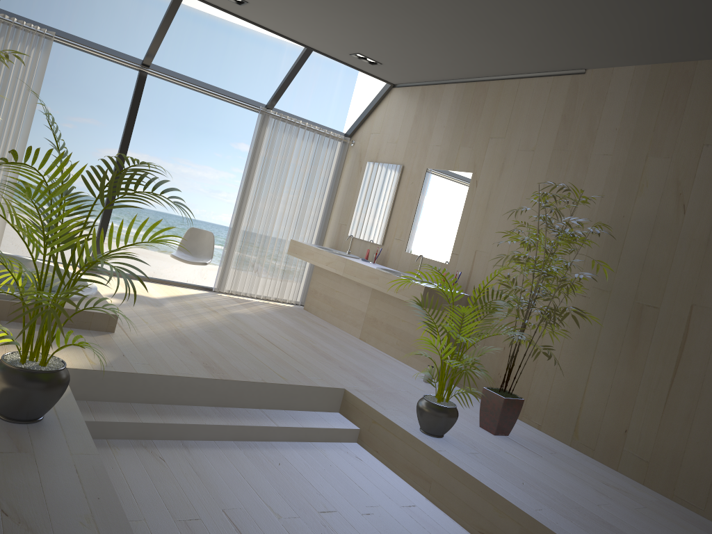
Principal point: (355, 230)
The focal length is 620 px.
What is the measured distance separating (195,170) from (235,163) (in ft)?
3.59

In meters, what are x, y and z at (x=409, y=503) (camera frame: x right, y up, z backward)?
(0.29, -1.47, -3.32)

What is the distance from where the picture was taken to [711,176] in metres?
3.88

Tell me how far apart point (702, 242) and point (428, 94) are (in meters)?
3.27

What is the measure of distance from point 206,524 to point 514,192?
3.60m

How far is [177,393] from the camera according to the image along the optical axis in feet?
11.8

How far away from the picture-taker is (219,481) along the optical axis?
9.84 feet

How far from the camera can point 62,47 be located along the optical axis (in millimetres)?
14753

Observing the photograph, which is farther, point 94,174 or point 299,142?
point 94,174

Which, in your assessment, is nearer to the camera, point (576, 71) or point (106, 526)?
point (106, 526)

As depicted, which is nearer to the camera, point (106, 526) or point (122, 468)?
point (106, 526)

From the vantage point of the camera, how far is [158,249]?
16361 mm

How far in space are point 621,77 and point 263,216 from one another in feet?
12.9

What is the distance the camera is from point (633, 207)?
4.27m

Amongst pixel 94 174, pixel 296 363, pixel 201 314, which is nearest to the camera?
pixel 296 363

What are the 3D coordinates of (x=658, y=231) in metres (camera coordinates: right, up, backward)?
(2.01, -0.01, -4.09)

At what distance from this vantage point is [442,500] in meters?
3.34

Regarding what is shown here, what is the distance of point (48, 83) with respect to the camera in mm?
14706

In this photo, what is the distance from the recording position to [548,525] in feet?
9.30

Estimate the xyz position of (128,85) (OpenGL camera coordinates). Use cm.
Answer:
(-576, 366, -1562)

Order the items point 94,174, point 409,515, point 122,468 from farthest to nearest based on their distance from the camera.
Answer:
point 94,174, point 409,515, point 122,468

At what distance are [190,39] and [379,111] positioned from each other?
10.8 m

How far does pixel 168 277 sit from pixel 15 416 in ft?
47.7
